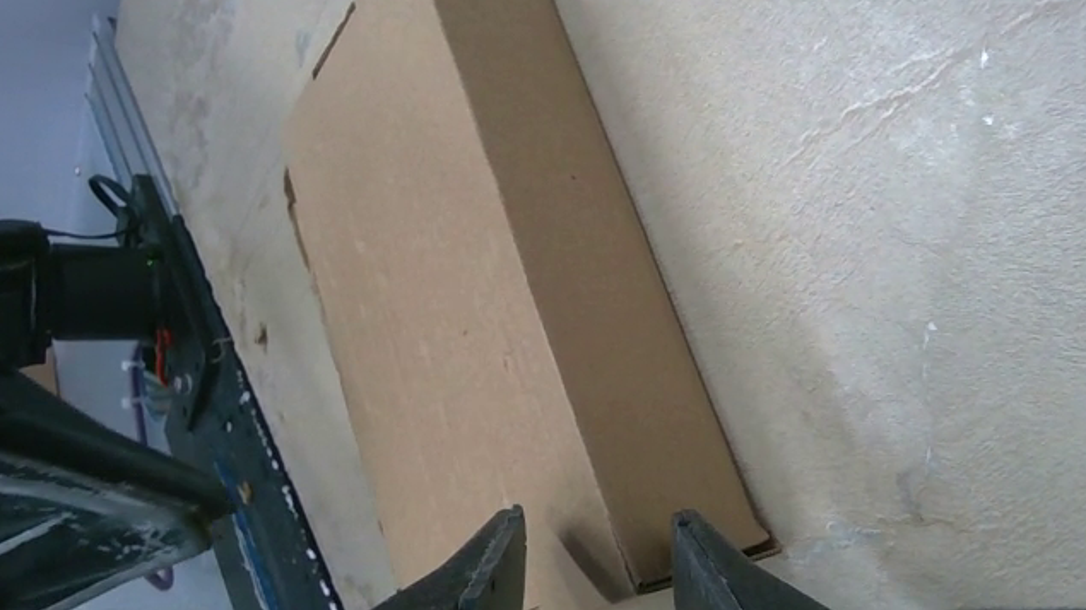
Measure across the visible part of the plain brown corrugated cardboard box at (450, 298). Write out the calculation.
Physical size ≈ 9.8 cm
Opposite edges: (332, 346), (639, 223)
Size in pixels = sqrt((639 - 332)^2 + (346 - 223)^2) = 331 px
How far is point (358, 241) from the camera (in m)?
0.21
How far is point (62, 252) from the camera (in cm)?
44.9
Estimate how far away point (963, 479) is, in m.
0.15
